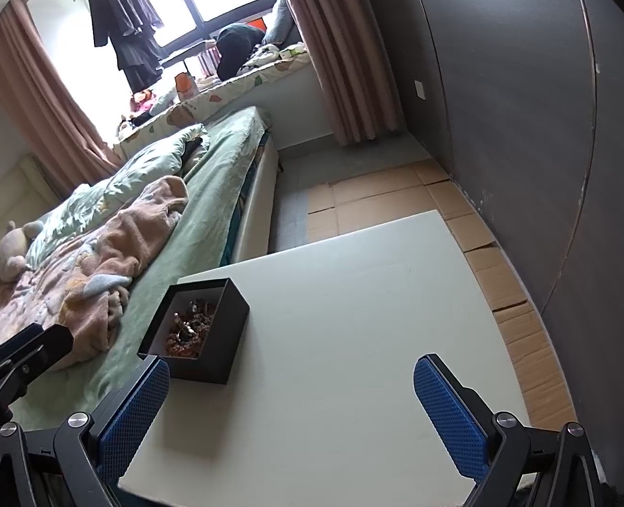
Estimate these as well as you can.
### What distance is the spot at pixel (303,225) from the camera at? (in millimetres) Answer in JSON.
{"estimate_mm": 1258}

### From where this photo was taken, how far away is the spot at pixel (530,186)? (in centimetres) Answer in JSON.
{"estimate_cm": 57}

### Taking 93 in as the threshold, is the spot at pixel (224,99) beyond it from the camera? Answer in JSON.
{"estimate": false}

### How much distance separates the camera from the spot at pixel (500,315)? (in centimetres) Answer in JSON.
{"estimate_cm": 67}

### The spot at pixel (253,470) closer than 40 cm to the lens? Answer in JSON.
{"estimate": true}

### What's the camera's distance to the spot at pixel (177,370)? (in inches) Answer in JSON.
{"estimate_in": 11}

